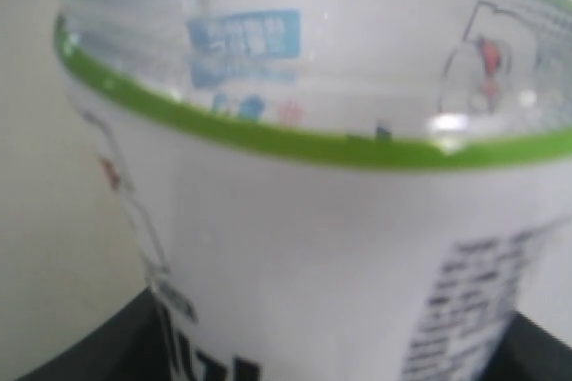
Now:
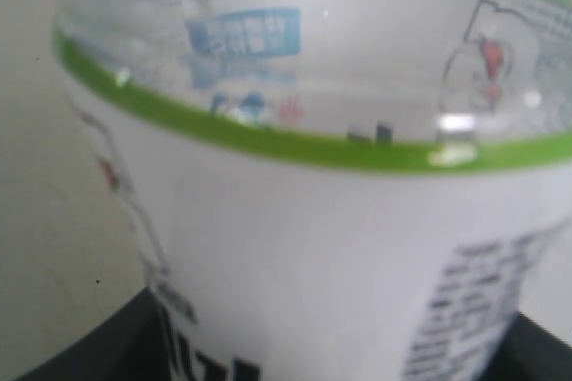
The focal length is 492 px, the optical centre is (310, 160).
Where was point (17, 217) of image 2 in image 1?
[56, 342]
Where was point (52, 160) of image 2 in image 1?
[81, 280]
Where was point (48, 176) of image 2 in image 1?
[79, 296]
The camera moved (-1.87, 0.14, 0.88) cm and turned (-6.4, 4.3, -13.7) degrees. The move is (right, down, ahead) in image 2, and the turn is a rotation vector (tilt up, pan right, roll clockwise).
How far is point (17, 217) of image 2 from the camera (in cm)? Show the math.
Same point in image 1: (56, 342)
Lens distortion: small
With the camera's turn undone = (56, 342) rotated by (6.4, -4.3, 13.7) degrees = (-15, 219)
Shift in x = -15 - 17 = -32 px
Pixels from centre = -15 - 310 = -325 px
Depth = (focal length * move right - pixels from centre * move ahead) / shift = (492 * (-1.87) - (-325) * 0.88) / (-32) = (-920.04 - (-286)) / (-32) = -634.04 / (-32) = 19.8 cm
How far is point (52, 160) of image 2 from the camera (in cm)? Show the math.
Same point in image 1: (81, 280)
Lens distortion: small
With the camera's turn undone = (81, 280) rotated by (6.4, -4.3, 13.7) degrees = (22, 164)
Shift in x = 22 - 52 = -30 px
Pixels from centre = 22 - 310 = -288 px
Depth = (focal length * move right - pixels from centre * move ahead) / shift = (492 * (-1.87) - (-288) * 0.88) / (-30) = (-920.04 - (-253.44)) / (-30) = -666.6 / (-30) = 22.2 cm
